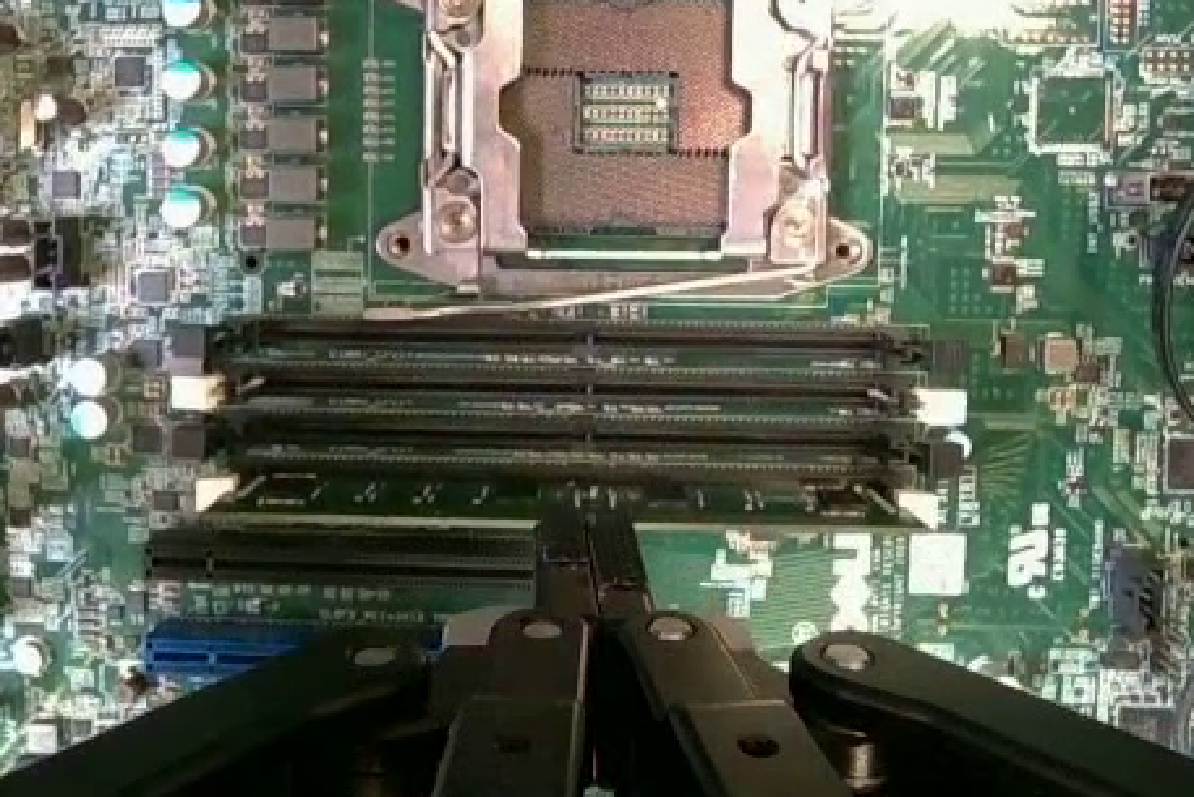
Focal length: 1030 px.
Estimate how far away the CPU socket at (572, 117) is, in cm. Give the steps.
Actual size ≈ 8.2 cm
Endpoints: (425, 131), (825, 95)
Apparent size = √((825 - 425)² + (131 - 95)²) = 402 px
Distance = focal length × actual size / apparent size = 1030 × 8.2 / 402 = 21.0 cm
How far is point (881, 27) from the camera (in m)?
0.211
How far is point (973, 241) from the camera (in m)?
0.213
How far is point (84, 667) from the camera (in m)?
0.228
